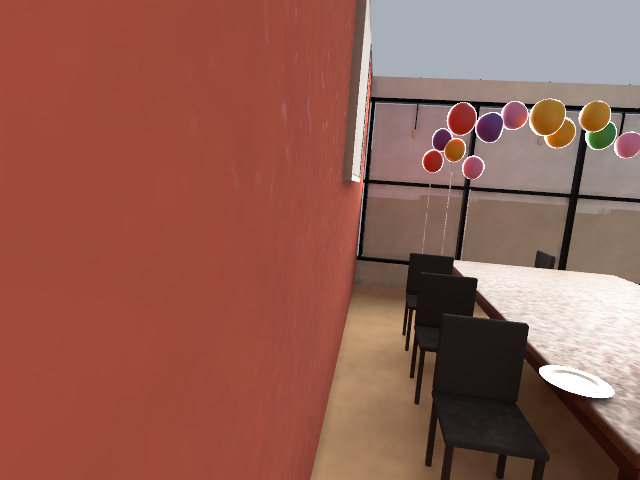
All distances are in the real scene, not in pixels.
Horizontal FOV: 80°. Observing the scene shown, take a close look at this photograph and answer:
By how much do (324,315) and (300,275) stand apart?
92.1cm

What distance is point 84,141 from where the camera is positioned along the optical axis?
0.281 m

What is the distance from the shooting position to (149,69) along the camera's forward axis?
35.0 cm

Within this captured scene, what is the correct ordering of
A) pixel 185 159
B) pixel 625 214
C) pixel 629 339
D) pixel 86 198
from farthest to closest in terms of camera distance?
pixel 625 214 → pixel 629 339 → pixel 185 159 → pixel 86 198

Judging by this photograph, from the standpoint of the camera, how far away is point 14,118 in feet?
0.742

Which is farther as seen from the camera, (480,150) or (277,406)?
(480,150)

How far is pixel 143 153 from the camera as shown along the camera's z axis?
0.353 meters

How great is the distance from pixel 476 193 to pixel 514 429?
475.7 cm

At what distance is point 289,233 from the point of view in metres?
1.012

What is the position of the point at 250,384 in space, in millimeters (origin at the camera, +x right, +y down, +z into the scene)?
(-142, 295, 777)

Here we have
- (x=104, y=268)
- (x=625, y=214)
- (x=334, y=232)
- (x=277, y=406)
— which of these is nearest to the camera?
(x=104, y=268)

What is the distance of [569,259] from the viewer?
606.3 cm

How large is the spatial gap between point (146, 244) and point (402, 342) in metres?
4.133

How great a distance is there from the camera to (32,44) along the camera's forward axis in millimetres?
233

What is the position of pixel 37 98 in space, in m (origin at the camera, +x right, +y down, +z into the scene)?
(-0.178, -0.089, 0.240)

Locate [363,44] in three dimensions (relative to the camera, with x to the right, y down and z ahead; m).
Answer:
(0.281, -1.265, 2.465)

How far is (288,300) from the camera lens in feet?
3.547

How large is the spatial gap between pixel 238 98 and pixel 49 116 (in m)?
0.351

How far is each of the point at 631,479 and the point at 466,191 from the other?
5.064 meters

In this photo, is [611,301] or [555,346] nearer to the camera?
[555,346]

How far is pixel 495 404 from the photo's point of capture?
2.184 m

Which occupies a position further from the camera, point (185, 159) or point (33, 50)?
point (185, 159)

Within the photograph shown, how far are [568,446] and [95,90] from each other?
3.376m
